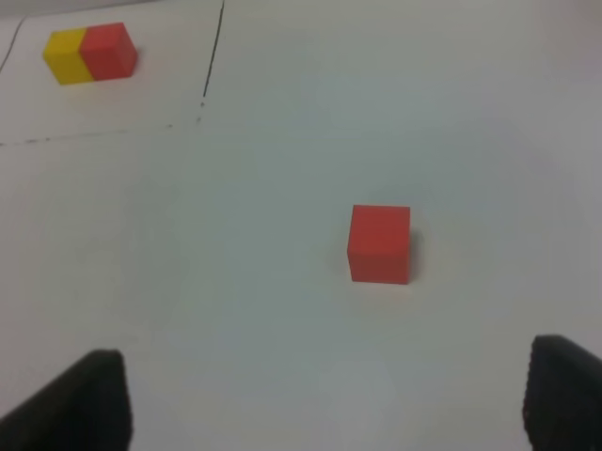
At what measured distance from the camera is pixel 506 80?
49.7cm

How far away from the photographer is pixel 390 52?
551mm

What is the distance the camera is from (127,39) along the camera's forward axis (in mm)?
598

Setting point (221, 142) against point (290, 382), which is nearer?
point (290, 382)

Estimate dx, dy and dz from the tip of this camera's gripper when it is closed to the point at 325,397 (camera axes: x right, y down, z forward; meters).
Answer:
(0.012, 0.073, 0.231)

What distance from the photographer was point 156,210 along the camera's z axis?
478 millimetres

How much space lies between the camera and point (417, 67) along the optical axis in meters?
0.530

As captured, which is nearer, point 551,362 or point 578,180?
point 551,362

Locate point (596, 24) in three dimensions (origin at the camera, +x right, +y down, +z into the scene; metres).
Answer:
(0.271, -0.186, 0.520)

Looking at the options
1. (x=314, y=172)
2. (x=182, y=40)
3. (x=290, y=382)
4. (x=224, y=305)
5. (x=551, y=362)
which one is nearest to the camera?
(x=551, y=362)

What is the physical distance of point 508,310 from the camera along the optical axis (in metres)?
0.364

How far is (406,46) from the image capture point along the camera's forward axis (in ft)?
1.810

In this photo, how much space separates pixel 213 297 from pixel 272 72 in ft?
0.848

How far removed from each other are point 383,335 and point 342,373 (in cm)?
3.6

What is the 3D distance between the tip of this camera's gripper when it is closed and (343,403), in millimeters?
240

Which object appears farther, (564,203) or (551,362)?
(564,203)

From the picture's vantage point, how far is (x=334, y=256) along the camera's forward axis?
415 mm

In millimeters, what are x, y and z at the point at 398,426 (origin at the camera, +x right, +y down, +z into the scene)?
(58, 115, 332)

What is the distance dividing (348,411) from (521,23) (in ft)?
1.330

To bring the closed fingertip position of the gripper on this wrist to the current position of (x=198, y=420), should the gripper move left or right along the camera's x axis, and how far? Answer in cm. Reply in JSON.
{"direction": "left", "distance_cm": 6.8}

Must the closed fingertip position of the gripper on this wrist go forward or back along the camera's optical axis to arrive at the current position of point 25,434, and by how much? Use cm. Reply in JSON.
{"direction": "back", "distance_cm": 3.5}

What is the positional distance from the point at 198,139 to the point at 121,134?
0.082 metres

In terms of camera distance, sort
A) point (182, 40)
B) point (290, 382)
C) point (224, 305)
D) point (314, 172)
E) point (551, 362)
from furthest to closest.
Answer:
point (182, 40)
point (314, 172)
point (224, 305)
point (290, 382)
point (551, 362)

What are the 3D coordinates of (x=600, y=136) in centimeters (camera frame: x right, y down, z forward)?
(23.1, -7.1, 43.8)

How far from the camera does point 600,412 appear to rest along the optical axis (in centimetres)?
9.3

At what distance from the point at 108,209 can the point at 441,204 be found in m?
0.277

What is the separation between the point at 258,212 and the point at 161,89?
0.690 feet
